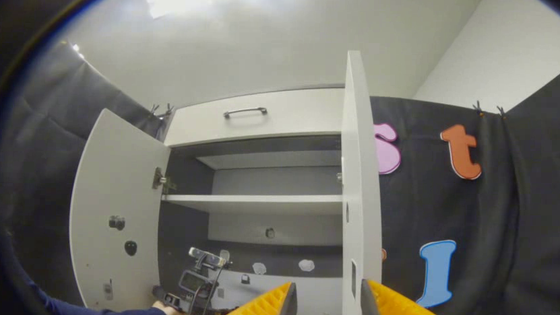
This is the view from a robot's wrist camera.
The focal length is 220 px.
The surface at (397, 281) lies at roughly 50.4 cm from the camera.
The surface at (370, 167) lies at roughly 14.8 cm from the camera.
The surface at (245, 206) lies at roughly 53.6 cm from the camera.
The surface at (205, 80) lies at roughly 182.9 cm from the camera.
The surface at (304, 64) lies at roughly 163.4 cm from the camera.
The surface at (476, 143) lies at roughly 61.7 cm from the camera.
